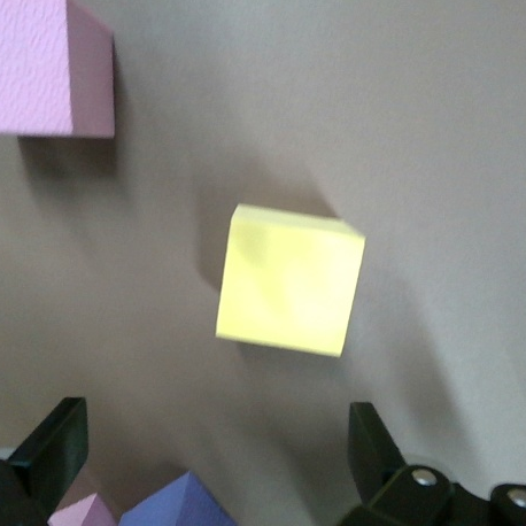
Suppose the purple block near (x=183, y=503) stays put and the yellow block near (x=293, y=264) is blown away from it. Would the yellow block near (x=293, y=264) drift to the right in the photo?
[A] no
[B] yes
[B]
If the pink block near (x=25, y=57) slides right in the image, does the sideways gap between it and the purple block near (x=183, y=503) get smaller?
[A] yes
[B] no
[A]
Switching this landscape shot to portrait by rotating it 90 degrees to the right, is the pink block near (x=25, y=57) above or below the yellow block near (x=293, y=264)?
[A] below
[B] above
[B]
